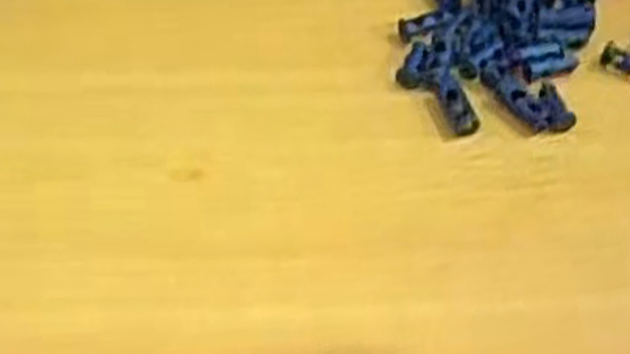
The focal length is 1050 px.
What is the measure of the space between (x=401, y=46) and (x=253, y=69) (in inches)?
1.83

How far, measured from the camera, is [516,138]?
0.995 feet

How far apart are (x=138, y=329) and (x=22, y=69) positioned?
0.102 meters

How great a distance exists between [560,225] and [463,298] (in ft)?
0.113

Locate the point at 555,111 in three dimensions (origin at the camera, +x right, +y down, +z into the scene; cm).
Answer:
(7.0, -1.9, 30.5)

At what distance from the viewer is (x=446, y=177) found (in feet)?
0.976

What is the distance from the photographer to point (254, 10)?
1.131 ft

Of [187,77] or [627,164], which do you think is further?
[187,77]

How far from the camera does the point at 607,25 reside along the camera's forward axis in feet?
1.063

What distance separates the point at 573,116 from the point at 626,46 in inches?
1.31

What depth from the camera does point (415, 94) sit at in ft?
1.039

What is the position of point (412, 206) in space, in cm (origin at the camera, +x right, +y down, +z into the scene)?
(2.7, 0.8, 29.3)

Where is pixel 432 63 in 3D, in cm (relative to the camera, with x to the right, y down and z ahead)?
(3.6, -3.4, 31.9)

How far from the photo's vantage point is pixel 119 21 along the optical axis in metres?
0.344

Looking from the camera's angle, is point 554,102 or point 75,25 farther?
point 75,25

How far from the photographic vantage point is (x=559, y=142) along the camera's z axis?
0.300 m

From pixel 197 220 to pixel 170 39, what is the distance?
6.9 centimetres

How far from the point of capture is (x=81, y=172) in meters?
0.310

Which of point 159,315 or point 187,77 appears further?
point 187,77

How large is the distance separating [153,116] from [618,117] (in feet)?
0.453

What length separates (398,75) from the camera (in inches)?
12.59
